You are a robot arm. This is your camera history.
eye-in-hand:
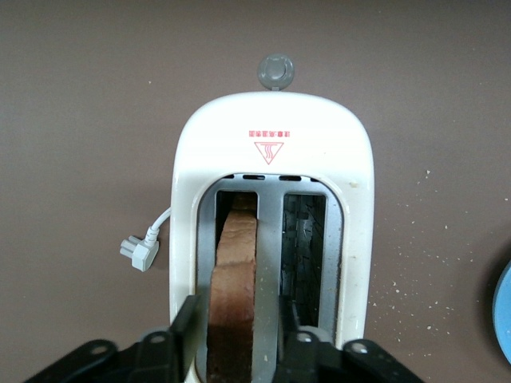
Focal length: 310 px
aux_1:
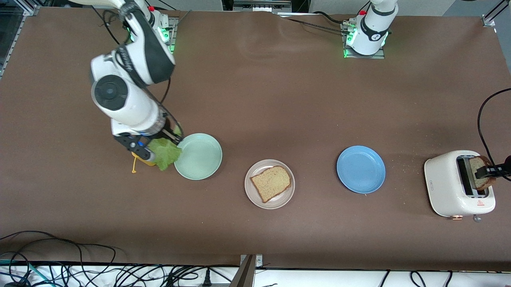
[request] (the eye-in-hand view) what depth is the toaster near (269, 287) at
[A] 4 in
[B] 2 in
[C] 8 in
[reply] [C]
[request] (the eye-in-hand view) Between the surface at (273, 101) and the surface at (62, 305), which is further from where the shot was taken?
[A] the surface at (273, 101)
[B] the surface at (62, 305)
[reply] [B]
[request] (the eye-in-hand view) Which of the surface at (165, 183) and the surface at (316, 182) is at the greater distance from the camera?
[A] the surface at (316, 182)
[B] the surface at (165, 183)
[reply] [B]
